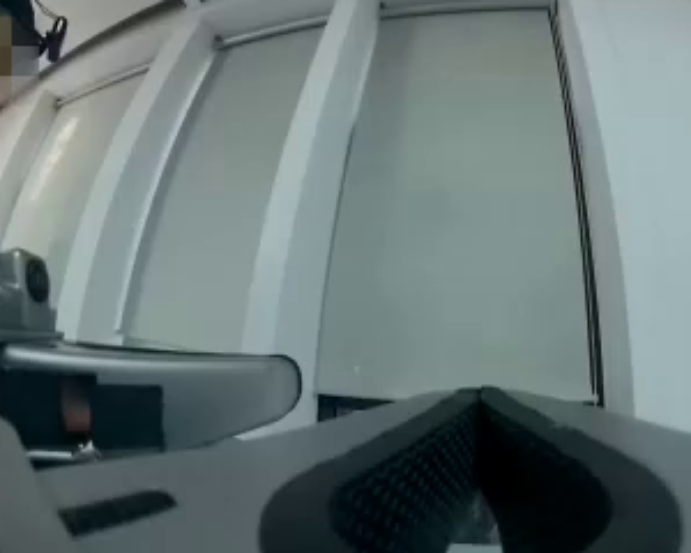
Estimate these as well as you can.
> In this image, is the surface at (475, 150) over 20 in away from the camera? True or false?
True.
> In this image, is the surface at (447, 194) over 81 in away from the camera? True or false?
False.
> In this image, is the surface at (263, 199) over 20 in away from the camera? True or false?
True.
> In this image, is the surface at (540, 107) over 20 in away from the camera? True or false?
True.
> In this image, is the surface at (171, 376) over 10 in away from the camera? True or false?
False.
